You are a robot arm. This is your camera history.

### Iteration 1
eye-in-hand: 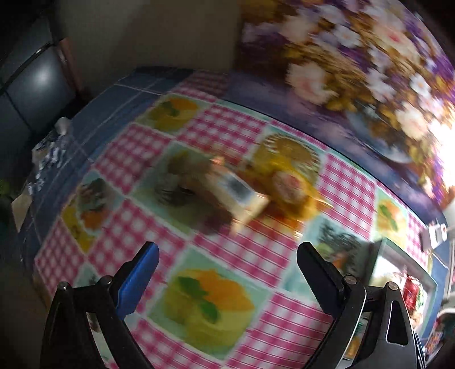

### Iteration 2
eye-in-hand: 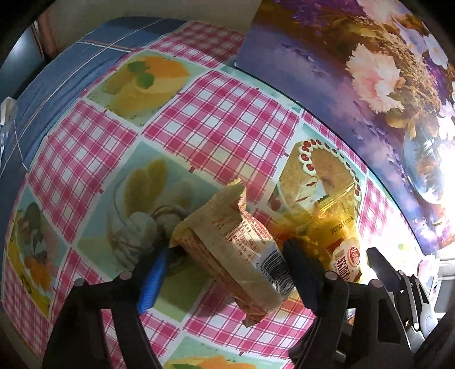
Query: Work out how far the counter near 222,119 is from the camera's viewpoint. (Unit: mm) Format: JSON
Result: {"answer_mm": 156}
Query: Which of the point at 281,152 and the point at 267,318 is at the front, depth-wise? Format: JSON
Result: {"answer": "point at 267,318"}
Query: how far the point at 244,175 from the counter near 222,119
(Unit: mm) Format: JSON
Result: {"answer_mm": 59}
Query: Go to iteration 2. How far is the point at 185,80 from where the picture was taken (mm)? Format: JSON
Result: {"answer_mm": 162}
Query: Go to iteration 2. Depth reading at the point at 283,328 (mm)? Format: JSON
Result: {"answer_mm": 121}
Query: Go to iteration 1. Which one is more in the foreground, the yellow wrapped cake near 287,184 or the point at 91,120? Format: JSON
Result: {"answer": "yellow wrapped cake near 287,184"}
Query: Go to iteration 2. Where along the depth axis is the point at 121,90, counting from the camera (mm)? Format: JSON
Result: {"answer_mm": 146}
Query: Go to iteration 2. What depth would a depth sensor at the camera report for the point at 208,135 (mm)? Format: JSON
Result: {"answer_mm": 150}
